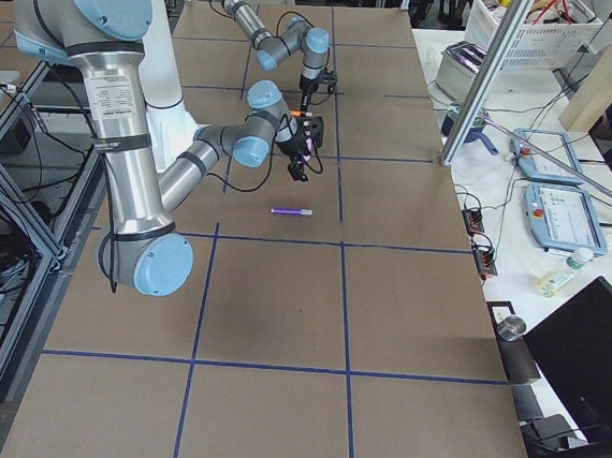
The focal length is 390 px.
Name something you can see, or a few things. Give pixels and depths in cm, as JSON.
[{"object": "metal cup", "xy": [510, 327], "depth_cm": 109.4}, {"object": "blue pot with lid", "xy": [476, 133], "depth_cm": 160.3}, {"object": "orange black connector strip", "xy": [484, 256], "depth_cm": 128.9}, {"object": "white plastic crate", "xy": [554, 34], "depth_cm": 185.6}, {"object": "silver toaster", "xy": [459, 64], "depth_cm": 173.9}, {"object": "black laptop monitor", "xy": [571, 346], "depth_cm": 85.6}]
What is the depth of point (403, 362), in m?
1.029
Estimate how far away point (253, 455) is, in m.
0.898
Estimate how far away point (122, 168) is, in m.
0.653
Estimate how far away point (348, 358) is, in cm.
102.9
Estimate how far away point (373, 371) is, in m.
1.007
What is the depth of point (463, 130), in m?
1.296
